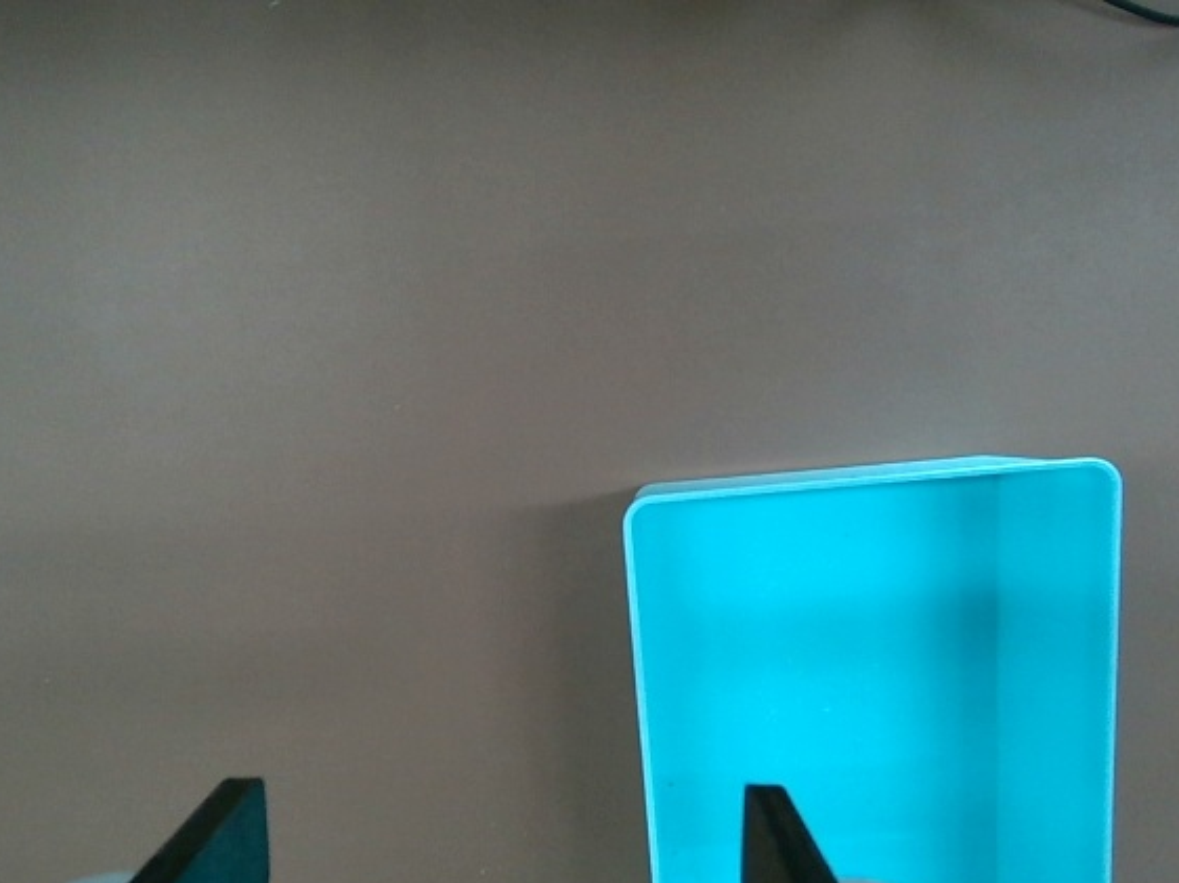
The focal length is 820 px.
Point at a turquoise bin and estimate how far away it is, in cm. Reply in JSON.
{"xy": [880, 640], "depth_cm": 50.4}
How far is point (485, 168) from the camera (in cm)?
46.5
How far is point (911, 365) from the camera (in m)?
0.475
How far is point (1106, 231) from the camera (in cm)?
45.9
